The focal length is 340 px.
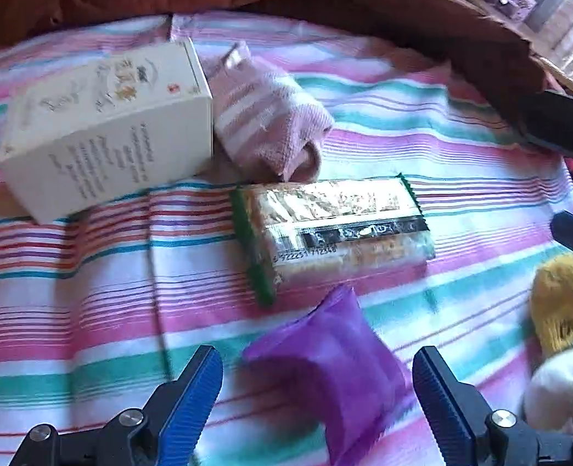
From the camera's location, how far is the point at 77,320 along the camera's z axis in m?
0.12

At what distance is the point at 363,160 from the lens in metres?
0.21

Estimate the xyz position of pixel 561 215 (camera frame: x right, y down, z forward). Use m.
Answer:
(0.153, -0.014, 0.144)

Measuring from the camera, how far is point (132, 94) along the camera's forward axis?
0.396ft

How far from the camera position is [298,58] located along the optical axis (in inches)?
10.03

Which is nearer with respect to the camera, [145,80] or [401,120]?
[145,80]

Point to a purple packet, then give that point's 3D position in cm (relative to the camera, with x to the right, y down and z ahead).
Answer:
(331, 378), at (1.5, 5.1, 11.1)

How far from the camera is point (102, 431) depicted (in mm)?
64

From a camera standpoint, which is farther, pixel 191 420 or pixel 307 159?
pixel 307 159

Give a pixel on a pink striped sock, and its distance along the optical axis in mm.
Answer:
(270,123), 157 mm

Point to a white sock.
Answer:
(564, 392)

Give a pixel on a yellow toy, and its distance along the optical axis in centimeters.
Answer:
(567, 304), 16.7 centimeters

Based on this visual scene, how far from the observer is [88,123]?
4.39 inches

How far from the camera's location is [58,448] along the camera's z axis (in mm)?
59

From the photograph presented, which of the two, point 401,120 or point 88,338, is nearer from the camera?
point 88,338

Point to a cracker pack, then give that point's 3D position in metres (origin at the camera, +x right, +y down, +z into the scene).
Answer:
(333, 227), at (0.022, -0.003, 0.157)

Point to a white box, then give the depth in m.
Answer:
(106, 128), 0.116 m

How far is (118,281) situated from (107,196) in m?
0.04

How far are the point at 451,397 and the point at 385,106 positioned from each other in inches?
9.14

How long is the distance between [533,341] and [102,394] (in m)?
0.26

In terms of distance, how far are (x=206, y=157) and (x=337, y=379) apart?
0.377 feet

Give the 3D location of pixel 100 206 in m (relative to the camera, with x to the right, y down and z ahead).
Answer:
(-0.093, -0.015, 0.150)

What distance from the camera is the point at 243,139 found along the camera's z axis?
0.16 meters
